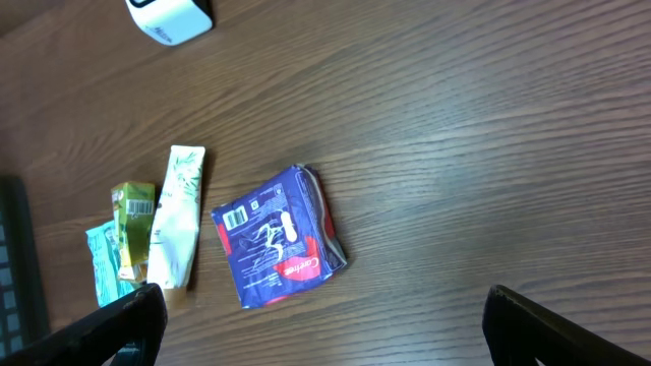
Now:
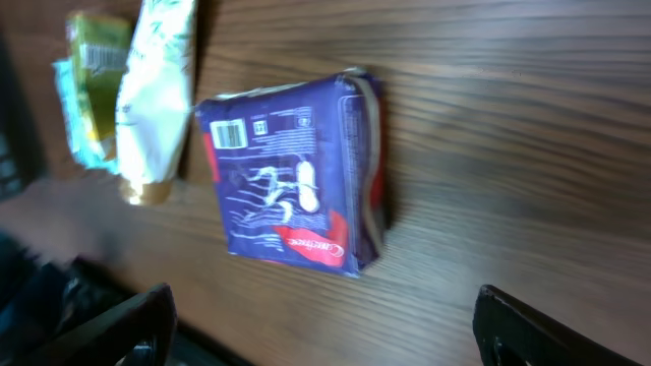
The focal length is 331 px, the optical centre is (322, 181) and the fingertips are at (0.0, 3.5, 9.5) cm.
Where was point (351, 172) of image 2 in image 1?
[310, 209]
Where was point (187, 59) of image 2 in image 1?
[198, 192]
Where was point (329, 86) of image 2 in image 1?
[288, 170]
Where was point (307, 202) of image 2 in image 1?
[290, 236]
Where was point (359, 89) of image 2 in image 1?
[303, 169]
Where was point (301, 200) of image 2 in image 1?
[287, 235]
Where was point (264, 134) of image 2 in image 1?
[258, 207]
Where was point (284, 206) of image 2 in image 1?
[277, 248]
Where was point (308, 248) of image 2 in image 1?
[297, 271]
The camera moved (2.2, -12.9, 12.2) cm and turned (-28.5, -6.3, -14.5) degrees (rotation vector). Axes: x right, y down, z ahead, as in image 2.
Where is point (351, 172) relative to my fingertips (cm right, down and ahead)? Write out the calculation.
Match in image 1: (310, 209)
Lens distortion: small
With the camera's turn undone = (310, 209) rotated by (28.5, 6.3, 14.5) degrees = (363, 38)
Shift in y = 38 - 172 = -134 px
Pixels from centre = 38 - 181 = -143 px
Depth = (focal length · move down - pixels from centre · move ahead) / shift = (331 · (-12.9) - (-143) · 12.2) / (-134) = (-4269.9 - (-1744.6)) / (-134) = -2525.3 / (-134) = 18.8 cm
Right of the camera = (x - centre x) · depth / focal length = (351 - 322) · 18.8 / 331 = 1.6 cm
Down from the camera = (y - centre y) · depth / focal length = (172 - 181) · 18.8 / 331 = -0.5 cm
From the fingertips = (right, down, depth) - fingertips = (1.6, -0.5, 18.8) - (0.0, 3.5, 9.5) = (1.6, -4.0, 9.3) cm
Between the fingers? no
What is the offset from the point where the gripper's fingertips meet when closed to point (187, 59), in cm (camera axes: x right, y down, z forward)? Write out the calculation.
Match in image 1: (198, 192)
Lens distortion: small
With the camera's turn undone = (198, 192) rotated by (28.5, 6.3, 14.5) degrees = (248, -12)
Shift in y = -12 - 59 = -71 px
Pixels from centre = -12 - 181 = -193 px
Depth = (focal length · move down - pixels from centre · move ahead) / shift = (331 · (-12.9) - (-193) · 12.2) / (-71) = (-4269.9 - (-2354.6)) / (-71) = -1915.3 / (-71) = 27.0 cm
Right of the camera ≈ -11.1 cm
Down from the camera ≈ -10.1 cm
From the fingertips = (right, down, depth) - fingertips = (-11.1, -10.1, 27.0) - (0.0, 3.5, 9.5) = (-11.1, -13.6, 17.5) cm
Between the fingers? no
